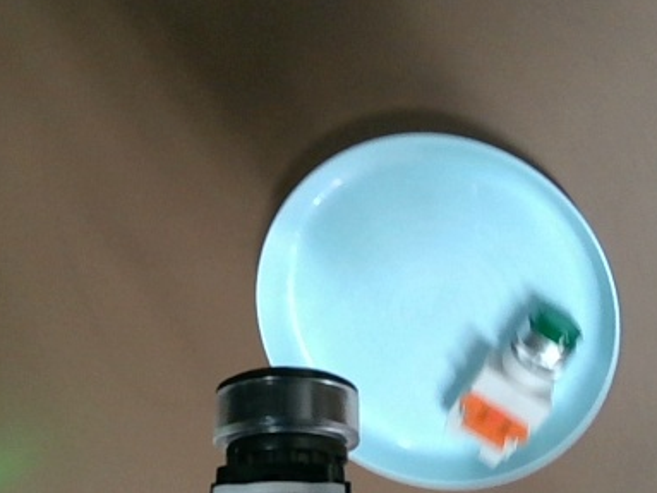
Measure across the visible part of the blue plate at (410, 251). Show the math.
Physical size ≈ 18.3 cm
Edges: (321, 165), (564, 449)
Apparent size = √((564 − 321)² + (449 − 165)²) = 374 px
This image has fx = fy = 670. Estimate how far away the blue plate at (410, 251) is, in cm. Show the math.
Distance from the camera = focal length × physical size / apparent size = 670 × 18.3 / 374 = 32.8 cm
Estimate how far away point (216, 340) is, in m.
0.403
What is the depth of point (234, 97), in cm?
34.6
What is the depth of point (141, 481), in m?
0.470
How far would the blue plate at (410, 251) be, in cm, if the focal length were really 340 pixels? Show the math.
Distance from the camera = focal length × physical size / apparent size = 340 × 18.3 / 374 = 16.6 cm
